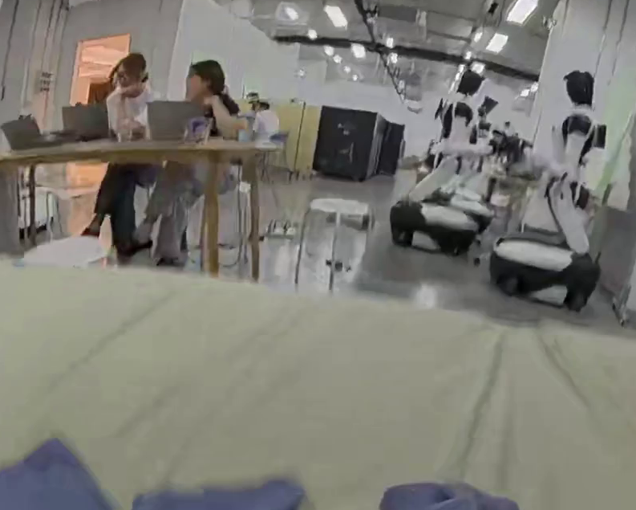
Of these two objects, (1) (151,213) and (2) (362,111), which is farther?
(2) (362,111)

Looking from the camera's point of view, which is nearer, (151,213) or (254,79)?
(151,213)

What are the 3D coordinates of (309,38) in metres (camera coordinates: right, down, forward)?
(-0.390, -4.034, 8.241)

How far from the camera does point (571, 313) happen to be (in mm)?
2483

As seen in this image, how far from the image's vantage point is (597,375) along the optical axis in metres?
0.682

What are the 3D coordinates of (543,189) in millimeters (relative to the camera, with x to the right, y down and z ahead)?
(1425, -494, 2761)

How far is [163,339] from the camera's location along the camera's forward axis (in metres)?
0.732

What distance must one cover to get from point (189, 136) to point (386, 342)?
1637 millimetres

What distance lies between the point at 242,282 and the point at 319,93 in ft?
25.581

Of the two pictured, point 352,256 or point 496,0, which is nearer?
point 352,256

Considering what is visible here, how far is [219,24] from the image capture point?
24.369ft

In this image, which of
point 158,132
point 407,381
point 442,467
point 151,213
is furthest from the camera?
point 151,213

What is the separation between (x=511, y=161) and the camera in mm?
3187

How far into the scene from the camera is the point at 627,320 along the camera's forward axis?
249.7 centimetres

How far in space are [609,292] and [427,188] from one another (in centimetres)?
168.0

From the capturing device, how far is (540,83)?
16.775ft

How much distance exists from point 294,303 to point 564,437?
57.0 centimetres

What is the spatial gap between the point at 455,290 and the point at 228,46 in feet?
22.915

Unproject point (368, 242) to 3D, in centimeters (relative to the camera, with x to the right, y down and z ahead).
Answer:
(40.7, -10.0, 377.9)

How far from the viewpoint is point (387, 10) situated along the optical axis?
314.07 inches

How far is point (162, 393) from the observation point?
1.872ft

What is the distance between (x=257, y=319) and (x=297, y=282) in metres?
1.771

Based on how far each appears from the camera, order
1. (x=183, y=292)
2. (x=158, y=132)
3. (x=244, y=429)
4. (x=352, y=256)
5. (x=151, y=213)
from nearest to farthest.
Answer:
1. (x=244, y=429)
2. (x=183, y=292)
3. (x=158, y=132)
4. (x=151, y=213)
5. (x=352, y=256)
